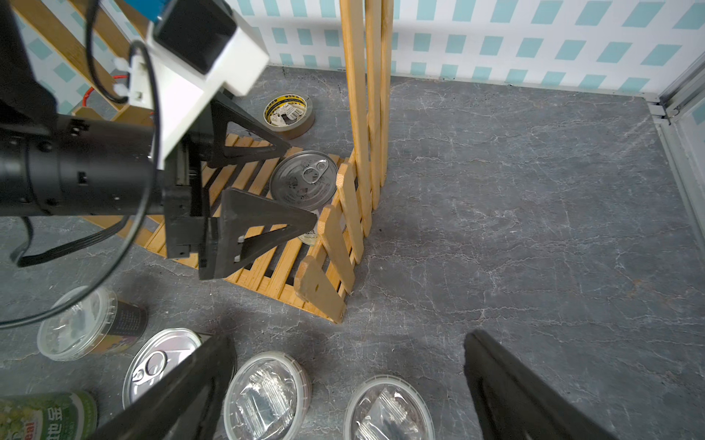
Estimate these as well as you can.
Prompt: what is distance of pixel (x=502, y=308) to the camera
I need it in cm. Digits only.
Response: 27.9

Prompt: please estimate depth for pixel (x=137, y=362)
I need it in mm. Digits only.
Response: 237

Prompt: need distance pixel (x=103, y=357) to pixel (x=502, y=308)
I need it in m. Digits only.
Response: 0.479

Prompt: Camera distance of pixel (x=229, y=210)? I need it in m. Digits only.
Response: 0.160

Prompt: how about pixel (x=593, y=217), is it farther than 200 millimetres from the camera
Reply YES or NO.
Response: YES

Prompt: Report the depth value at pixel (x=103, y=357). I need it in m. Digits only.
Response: 0.302

